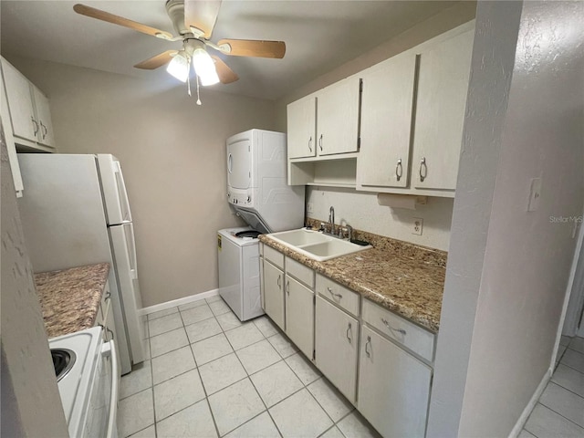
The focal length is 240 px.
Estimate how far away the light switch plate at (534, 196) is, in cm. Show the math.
Edge pixels: (536, 177), (532, 211)
Physical size ≈ 12.5 cm
Size in pixels = √((536 − 532)² + (211 − 177)²) = 34 px
Depth = focal length × physical size ÷ size in pixels = 240 × 12.5 ÷ 34 = 88.2 cm
